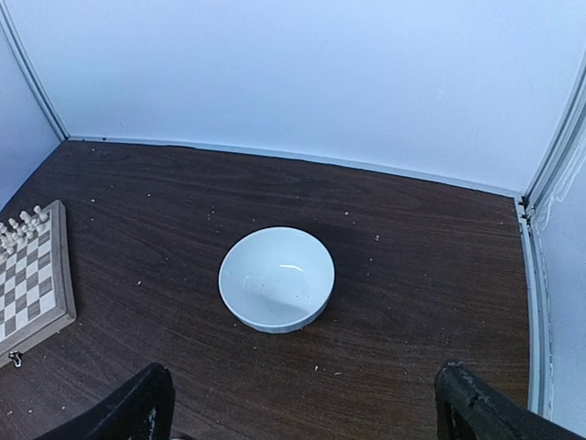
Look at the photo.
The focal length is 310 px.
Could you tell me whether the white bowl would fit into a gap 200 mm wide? yes
